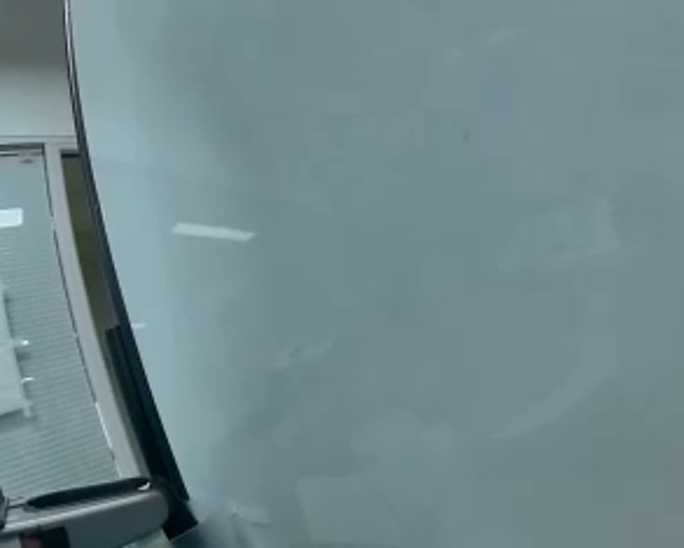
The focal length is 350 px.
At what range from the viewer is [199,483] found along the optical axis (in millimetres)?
224

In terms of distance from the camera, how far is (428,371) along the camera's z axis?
0.130 meters

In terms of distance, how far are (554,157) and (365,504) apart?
0.521 feet

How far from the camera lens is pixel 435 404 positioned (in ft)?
0.420

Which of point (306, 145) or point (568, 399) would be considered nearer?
point (568, 399)

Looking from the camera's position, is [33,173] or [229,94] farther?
[33,173]

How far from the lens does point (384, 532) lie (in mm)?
136

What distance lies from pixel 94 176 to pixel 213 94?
19.8 cm

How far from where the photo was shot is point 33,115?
1.307 meters

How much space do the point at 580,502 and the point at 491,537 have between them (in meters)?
0.038

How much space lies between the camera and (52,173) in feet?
4.176

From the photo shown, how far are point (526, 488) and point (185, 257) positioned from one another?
0.727 feet

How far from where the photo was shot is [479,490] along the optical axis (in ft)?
0.377

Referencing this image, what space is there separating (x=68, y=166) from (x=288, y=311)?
5.777ft

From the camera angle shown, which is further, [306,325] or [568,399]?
[306,325]

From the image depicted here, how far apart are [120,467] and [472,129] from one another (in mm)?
1351

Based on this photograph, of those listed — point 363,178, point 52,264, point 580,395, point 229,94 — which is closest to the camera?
point 580,395

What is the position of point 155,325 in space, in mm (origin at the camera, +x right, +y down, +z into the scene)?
(-142, 33, 248)

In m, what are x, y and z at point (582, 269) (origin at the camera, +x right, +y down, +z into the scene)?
(0.074, -0.005, 0.104)

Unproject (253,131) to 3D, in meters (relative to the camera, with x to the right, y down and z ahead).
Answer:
(-0.043, -0.074, 0.183)

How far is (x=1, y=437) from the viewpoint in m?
0.740

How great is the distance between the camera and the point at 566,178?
4.23 inches

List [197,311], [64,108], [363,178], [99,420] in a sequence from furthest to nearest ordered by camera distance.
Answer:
[64,108]
[99,420]
[197,311]
[363,178]
